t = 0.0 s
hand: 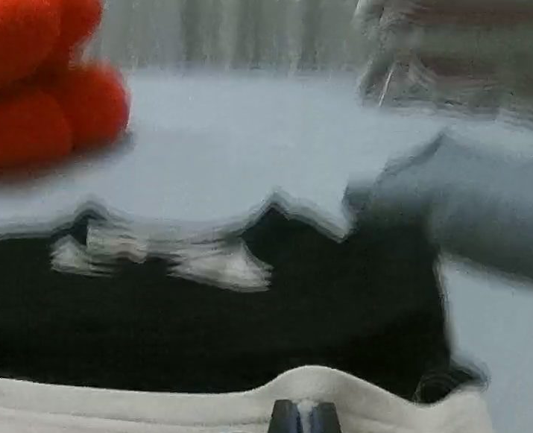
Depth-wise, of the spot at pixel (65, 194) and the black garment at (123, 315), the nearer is the black garment at (123, 315).
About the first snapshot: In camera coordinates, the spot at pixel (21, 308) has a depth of 9.4 inches.
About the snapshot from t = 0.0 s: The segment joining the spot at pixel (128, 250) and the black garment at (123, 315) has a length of 4.4 inches.
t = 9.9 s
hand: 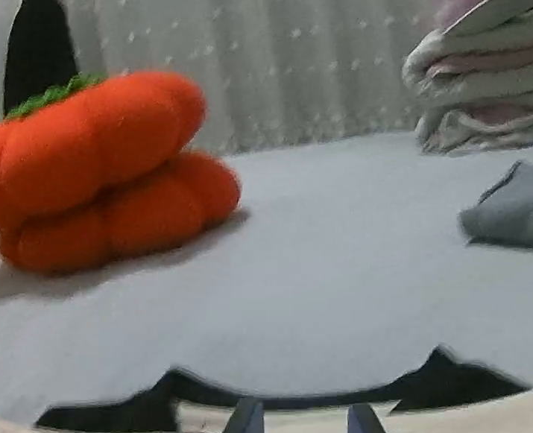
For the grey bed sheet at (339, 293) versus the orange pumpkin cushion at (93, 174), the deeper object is the orange pumpkin cushion.
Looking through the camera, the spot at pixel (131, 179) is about 24.6 inches away.
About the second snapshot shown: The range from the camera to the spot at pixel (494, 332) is 12.1 inches.
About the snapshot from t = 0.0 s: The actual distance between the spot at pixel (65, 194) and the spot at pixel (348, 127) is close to 15.3 inches.
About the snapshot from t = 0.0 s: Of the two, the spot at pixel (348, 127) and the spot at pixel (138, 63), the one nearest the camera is the spot at pixel (348, 127).
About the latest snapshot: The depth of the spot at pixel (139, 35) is 93.8 inches.
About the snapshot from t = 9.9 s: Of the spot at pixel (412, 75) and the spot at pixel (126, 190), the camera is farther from the spot at pixel (412, 75).
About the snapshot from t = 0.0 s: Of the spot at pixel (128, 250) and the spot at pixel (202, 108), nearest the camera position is the spot at pixel (128, 250).
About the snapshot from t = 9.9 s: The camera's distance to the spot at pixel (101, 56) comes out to 95.8 inches.
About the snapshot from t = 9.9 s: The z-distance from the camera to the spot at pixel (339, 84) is 88.8 inches.
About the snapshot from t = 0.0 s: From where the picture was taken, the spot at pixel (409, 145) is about 25.0 inches away.
